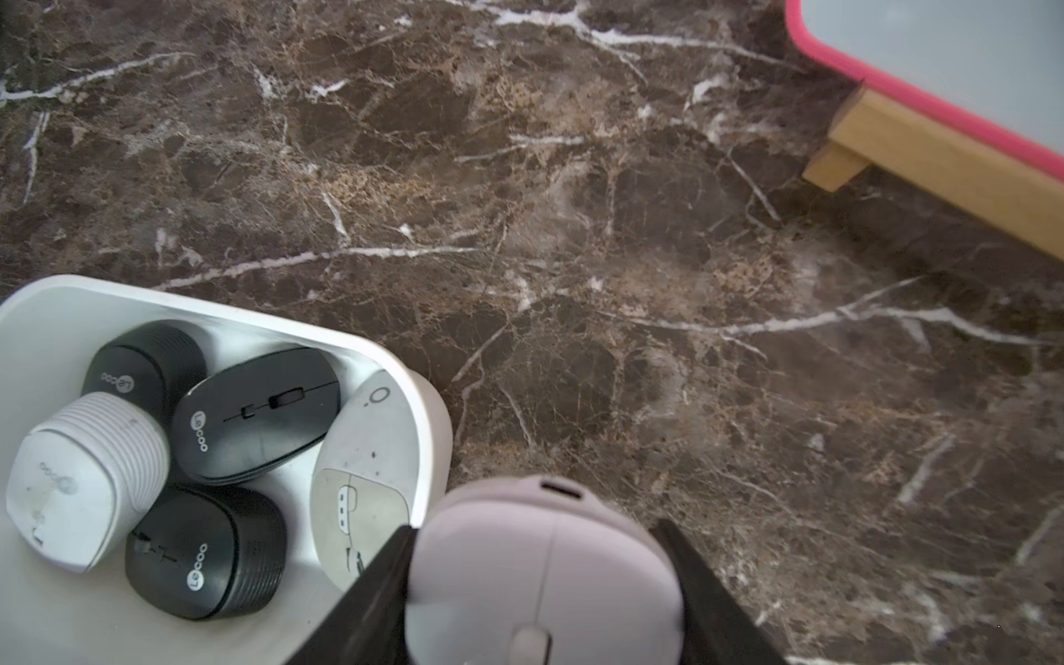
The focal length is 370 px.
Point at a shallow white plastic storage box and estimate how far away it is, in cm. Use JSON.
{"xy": [94, 308], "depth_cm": 20.2}
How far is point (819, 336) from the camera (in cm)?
20.2
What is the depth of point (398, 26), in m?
0.262
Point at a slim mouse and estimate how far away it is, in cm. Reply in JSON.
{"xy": [541, 580], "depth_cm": 6.8}
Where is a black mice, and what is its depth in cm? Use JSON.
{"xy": [256, 412], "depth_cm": 20.1}
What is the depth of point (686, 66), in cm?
23.2
